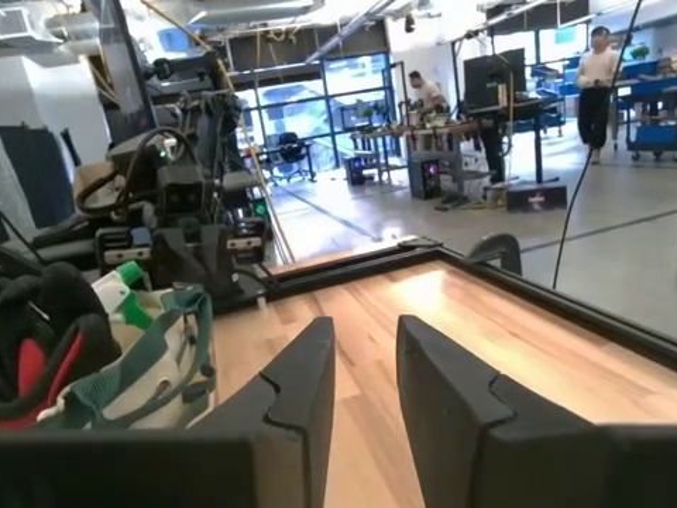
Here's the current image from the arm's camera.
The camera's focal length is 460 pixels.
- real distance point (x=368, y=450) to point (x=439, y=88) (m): 5.528
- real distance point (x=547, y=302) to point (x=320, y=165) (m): 5.319
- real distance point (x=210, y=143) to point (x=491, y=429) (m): 0.691
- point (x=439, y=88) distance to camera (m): 5.354
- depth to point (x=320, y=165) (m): 5.708
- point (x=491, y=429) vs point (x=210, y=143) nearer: point (x=491, y=429)
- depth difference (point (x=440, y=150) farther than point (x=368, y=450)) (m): 4.591
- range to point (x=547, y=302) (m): 0.537
